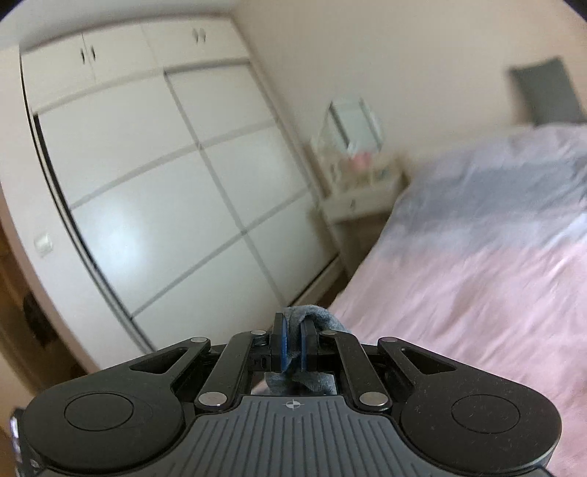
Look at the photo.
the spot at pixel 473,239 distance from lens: 0.8 m.
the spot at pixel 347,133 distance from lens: 1.8 m.
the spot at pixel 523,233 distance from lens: 0.6 m.
